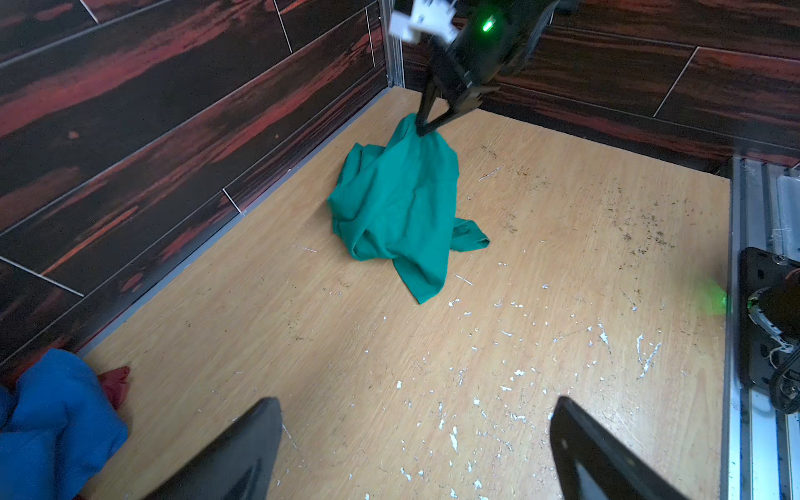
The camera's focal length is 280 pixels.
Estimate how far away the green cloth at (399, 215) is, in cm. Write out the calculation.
Physical size ≈ 20.7 cm
Edge pixels: (354, 258), (457, 161)
Size in pixels = √((457 - 354)² + (258 - 161)²) = 141 px
Distance from the camera = focal length · physical size / size in pixels = 280 · 20.7 / 141 = 41.1 cm
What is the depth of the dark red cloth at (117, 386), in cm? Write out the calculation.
Physical size ≈ 4.2 cm
Edge pixels: (112, 370), (123, 401)
Size in pixels = √((123 - 112)² + (401 - 370)²) = 33 px
Distance from the camera = focal length · physical size / size in pixels = 280 · 4.2 / 33 = 35.6 cm
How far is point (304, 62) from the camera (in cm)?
52.4
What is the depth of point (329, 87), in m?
0.595
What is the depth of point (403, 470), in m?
0.290
